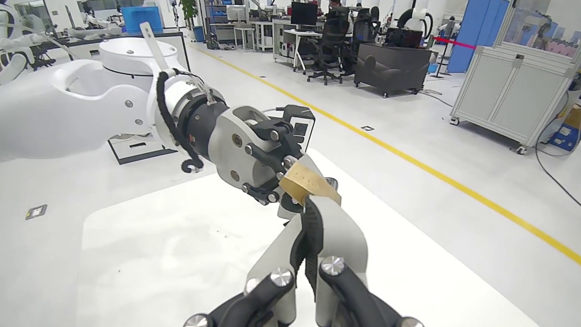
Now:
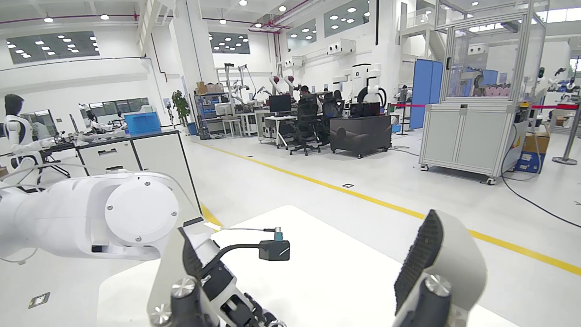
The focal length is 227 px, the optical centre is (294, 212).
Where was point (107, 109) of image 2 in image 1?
[106, 2]
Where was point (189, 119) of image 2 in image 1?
[196, 22]
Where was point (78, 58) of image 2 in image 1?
out of view
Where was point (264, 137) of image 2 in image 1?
[280, 55]
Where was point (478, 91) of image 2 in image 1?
[539, 42]
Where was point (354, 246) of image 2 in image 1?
[386, 214]
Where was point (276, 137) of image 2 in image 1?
[293, 57]
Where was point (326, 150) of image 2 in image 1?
[349, 82]
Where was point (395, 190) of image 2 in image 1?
[417, 141]
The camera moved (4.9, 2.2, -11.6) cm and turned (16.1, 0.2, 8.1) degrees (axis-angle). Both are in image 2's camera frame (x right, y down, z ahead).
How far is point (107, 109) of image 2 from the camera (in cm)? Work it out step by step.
In image 1: (106, 2)
Lens distortion: too large to triangulate
Depth by eye ≈ 599.8 cm
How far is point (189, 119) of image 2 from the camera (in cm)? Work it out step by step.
In image 1: (196, 22)
Lens distortion: too large to triangulate
Depth by eye ≈ 665.7 cm
